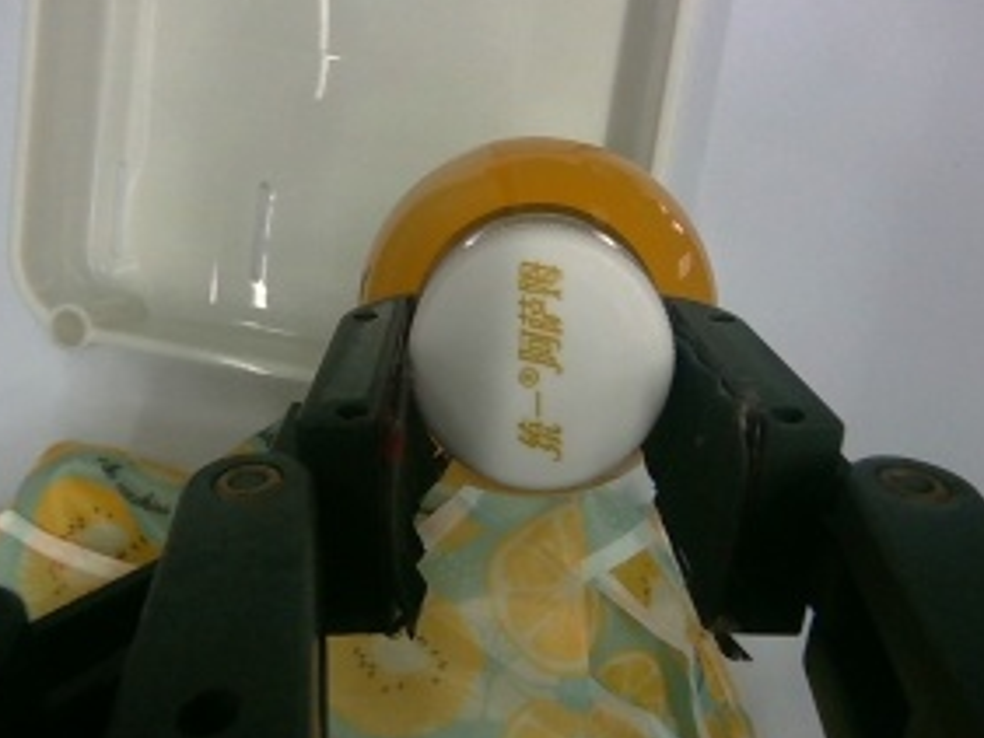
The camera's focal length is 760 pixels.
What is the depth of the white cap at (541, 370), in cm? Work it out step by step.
Physical size ≈ 3.2 cm
Edge pixels: (541, 218), (541, 487)
Size in the image = 487 - 218 = 269 px
Distance = focal length * physical size / size in the image = 760 * 3.2 / 269 = 9.0 cm
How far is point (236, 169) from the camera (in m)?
0.27
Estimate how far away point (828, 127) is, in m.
0.25
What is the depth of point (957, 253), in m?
0.25
